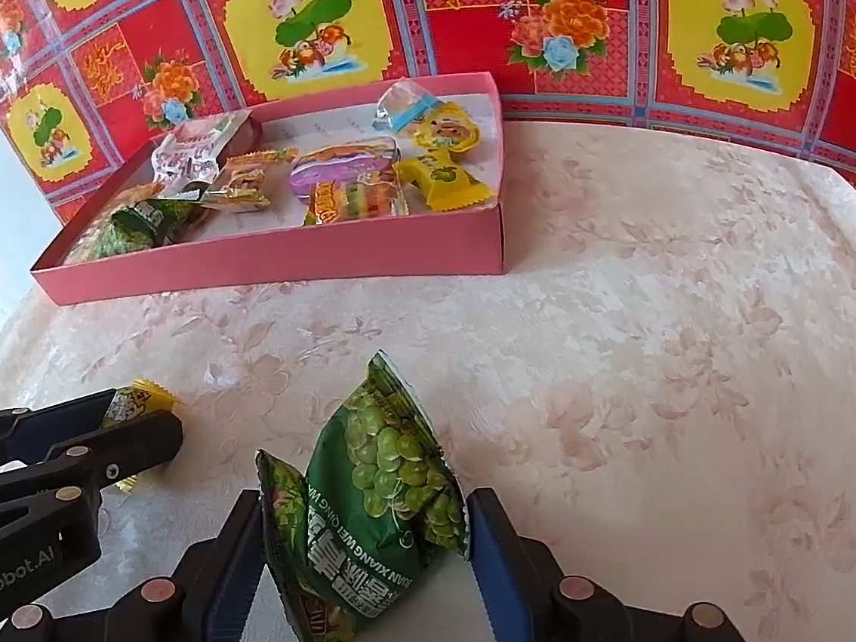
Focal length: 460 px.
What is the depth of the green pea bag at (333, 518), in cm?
11.0
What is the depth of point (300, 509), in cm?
10.6
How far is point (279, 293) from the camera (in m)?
0.20
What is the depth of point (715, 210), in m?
0.17
